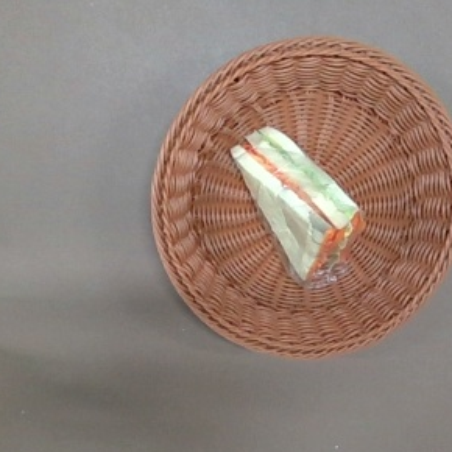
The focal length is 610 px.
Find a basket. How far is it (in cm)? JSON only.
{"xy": [353, 106], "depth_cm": 57.9}
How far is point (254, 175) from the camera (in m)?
0.55
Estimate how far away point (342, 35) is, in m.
0.57
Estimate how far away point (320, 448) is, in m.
0.67
